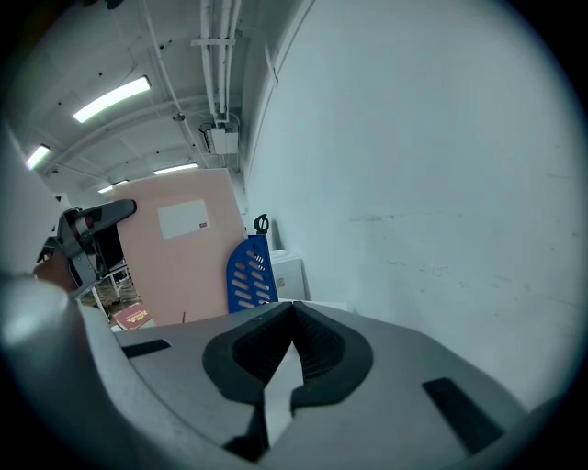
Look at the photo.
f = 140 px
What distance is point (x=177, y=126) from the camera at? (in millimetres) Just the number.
2251
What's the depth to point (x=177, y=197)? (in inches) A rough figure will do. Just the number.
8
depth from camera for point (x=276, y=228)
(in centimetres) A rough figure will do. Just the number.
146
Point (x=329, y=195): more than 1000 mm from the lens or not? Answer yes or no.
No
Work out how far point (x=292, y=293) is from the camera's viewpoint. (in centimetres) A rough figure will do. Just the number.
89
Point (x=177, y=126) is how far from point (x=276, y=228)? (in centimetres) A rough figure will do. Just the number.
359
